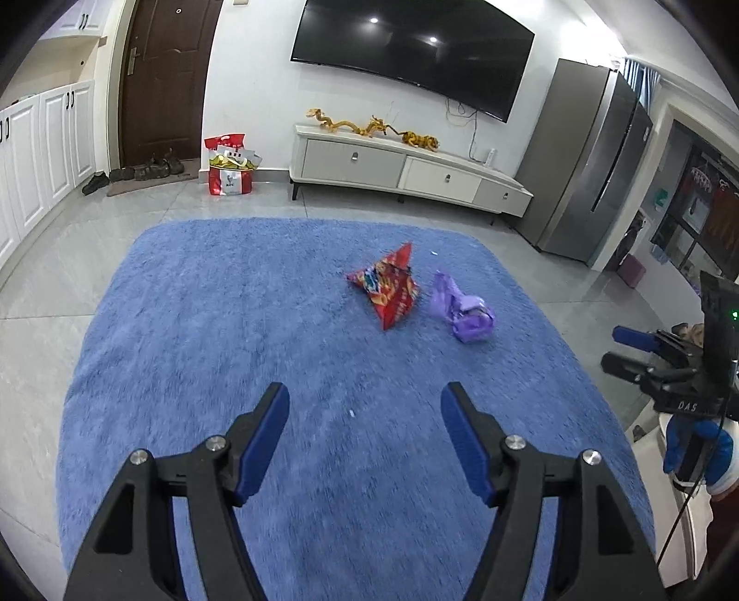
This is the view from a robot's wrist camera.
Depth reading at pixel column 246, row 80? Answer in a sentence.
Pixel column 246, row 80 lies at roughly 111.4 centimetres from the camera.
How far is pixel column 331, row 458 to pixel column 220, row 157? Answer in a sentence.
The 3D distance between pixel column 331, row 458 and pixel column 220, row 157 comes to 165.0 centimetres.
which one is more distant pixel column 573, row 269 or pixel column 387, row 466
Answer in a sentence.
Depth comparison of pixel column 573, row 269 and pixel column 387, row 466: the farther is pixel column 573, row 269.
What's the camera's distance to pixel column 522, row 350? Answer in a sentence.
Pixel column 522, row 350 has a depth from the camera of 30.2 centimetres.
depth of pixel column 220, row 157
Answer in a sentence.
In camera coordinates, pixel column 220, row 157 has a depth of 126.5 centimetres.
